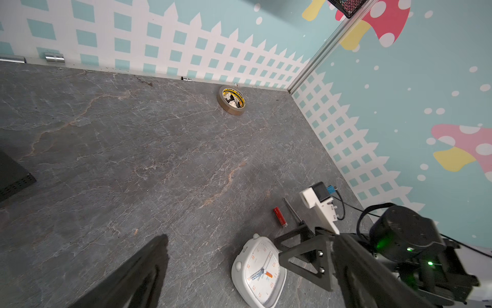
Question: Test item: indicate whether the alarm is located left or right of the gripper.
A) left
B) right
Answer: B) right

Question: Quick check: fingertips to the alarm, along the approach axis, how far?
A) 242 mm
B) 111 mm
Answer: B) 111 mm

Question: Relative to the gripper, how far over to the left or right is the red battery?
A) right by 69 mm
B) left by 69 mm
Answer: A) right by 69 mm

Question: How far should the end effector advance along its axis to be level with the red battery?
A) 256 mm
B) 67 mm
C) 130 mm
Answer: A) 256 mm

